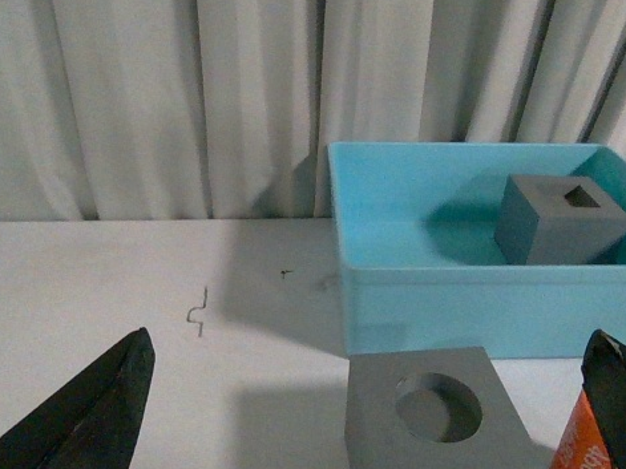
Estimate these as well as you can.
Where along the depth axis is the surface at 249,323, counting from the camera?
=> About 48.7 cm from the camera.
What's the distance from my viewpoint to the surface at 460,400?
=> Roughly 32.6 cm.
I want to know how far the surface at 96,431 is from the camera.
=> It's 7.9 cm away.
I'd like to know the distance between the round-recess cube located at 437,443 and the surface at 249,323.
=> They're about 23.7 cm apart.
how far apart the surface at 560,455 and the surface at 176,32
=> Looks like 47.3 cm.
What distance separates the surface at 104,310 from the surface at 20,453?
=> Looks like 46.0 cm.
Estimate the depth separation of the surface at 104,310 relative to the round-recess cube located at 437,443.
=> 21.0 cm.
